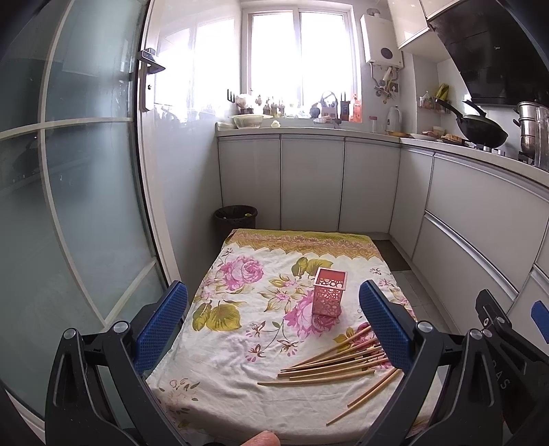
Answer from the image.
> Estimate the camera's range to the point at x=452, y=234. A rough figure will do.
Approx. 0.70 meters
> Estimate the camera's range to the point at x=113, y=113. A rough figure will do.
Approx. 0.30 meters
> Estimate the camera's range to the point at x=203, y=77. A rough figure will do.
Approx. 0.92 meters
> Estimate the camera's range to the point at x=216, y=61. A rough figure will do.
Approx. 1.04 meters
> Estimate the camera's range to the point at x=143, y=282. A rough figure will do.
Approx. 0.44 meters
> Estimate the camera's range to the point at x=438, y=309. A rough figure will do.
Approx. 0.78 meters
